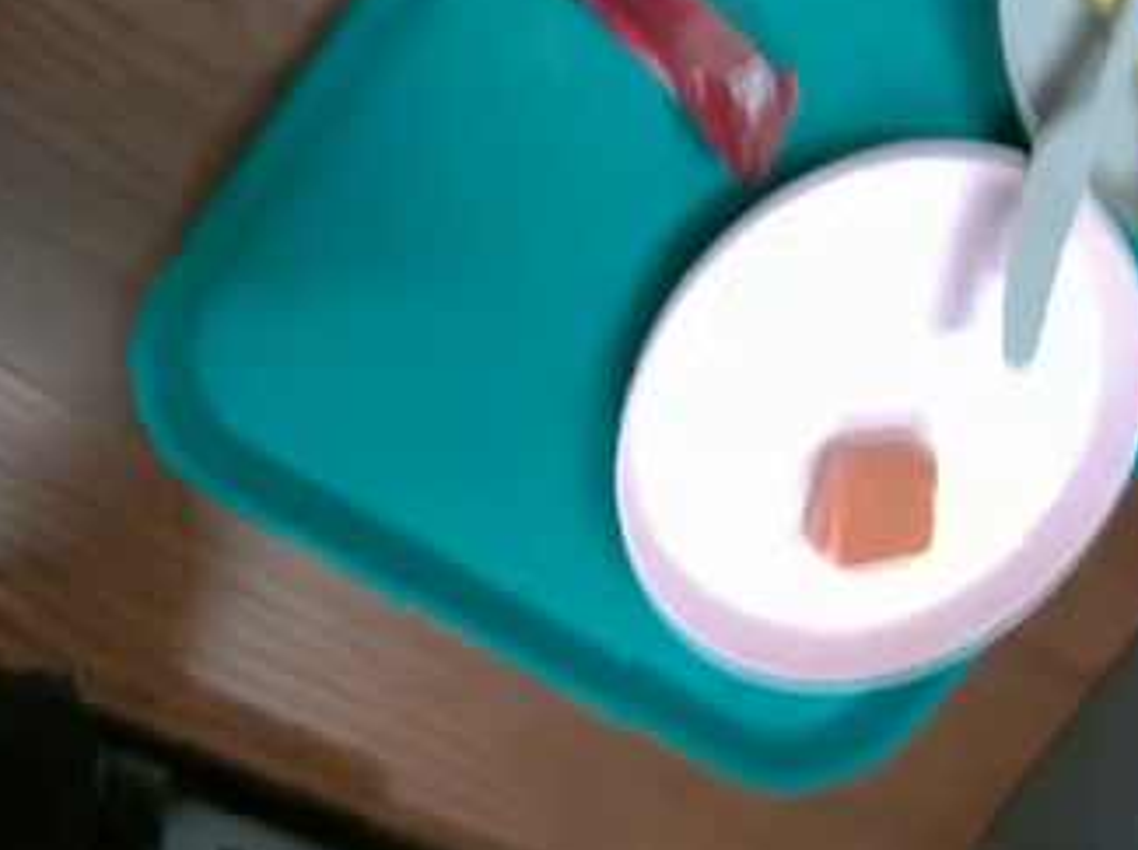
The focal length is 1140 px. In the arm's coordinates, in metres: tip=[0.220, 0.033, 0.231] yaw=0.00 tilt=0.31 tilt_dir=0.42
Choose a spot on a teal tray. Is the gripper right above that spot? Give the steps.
Teal tray: pixel (477, 197)
Spot straight below the gripper: (388, 173)
Offset right in the picture ≈ 0.024 m
Offset up in the picture ≈ -0.008 m
Picture right, in the arm's axes = (cos(yaw), sin(yaw)) = (cos(0.00), sin(0.00)) = (1.000, 0.000)
Picture up, in the arm's axes = (-sin(yaw), cos(yaw)) = (0.000, 1.000)
Move = offset right × picture right + offset up × picture up = 0.024 × (1.000, 0.000) + (-0.008) × (0.000, 1.000) = (0.024, -0.008) m
New position = tip + move = (0.220, 0.033) + (0.024, -0.008) = (0.244, 0.025) m
Distance to move = √(0.024² + (-0.008)²) = 0.025 m
Lined up (within 0.02 m)? 0.025 ≥ 0.02, so no
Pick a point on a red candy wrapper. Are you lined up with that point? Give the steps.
Red candy wrapper: pixel (726, 82)
Spot straight below the gripper: (388, 173)
Offset right in the picture ≈ 0.091 m
Offset up in the picture ≈ 0.024 m
Picture right, in the arm's axes = (cos(yaw), sin(yaw)) = (cos(0.00), sin(0.00)) = (1.000, 0.000)
Picture up, in the arm's axes = (-sin(yaw), cos(yaw)) = (0.000, 1.000)
Move = offset right × picture right + offset up × picture up = 0.091 × (1.000, 0.000) + 0.024 × (0.000, 1.000) = (0.091, 0.024) m
New position = tip + move = (0.220, 0.033) + (0.091, 0.024) = (0.311, 0.057) m
Distance to move = √(0.091² + 0.024²) = 0.094 m
Lined up (within 0.02 m)? 0.094 ≥ 0.02, so no
